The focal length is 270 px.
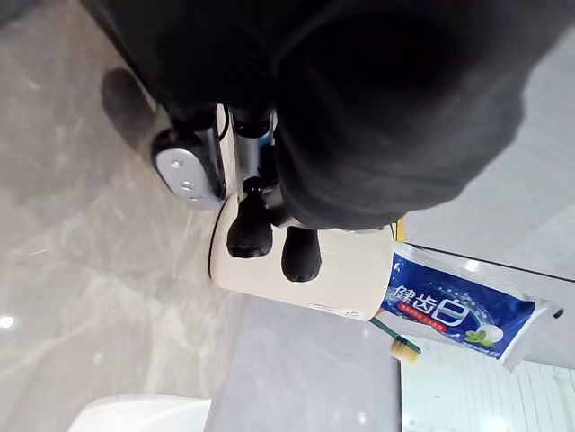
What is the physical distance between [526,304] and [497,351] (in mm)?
35

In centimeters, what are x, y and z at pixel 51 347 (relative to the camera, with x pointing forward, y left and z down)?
(7.8, 6.8, 3.4)

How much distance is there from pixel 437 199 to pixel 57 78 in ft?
0.308

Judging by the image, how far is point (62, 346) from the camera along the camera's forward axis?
0.082 meters

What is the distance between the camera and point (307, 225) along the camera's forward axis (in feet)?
0.300

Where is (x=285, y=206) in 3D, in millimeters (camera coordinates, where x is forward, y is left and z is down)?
(102, 3, -8)

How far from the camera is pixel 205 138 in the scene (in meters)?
0.098

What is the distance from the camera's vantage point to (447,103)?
1.80 inches

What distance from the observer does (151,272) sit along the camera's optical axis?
12.3cm

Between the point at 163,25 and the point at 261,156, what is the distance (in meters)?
0.054

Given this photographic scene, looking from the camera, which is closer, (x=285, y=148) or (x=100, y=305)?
(x=285, y=148)

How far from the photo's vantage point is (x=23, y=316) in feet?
0.220

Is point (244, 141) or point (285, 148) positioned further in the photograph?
point (244, 141)

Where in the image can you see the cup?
[341, 271]

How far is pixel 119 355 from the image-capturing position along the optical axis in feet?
0.375

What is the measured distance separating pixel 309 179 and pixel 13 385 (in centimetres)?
9.0

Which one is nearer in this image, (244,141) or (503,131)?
(503,131)

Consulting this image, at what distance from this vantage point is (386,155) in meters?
0.056
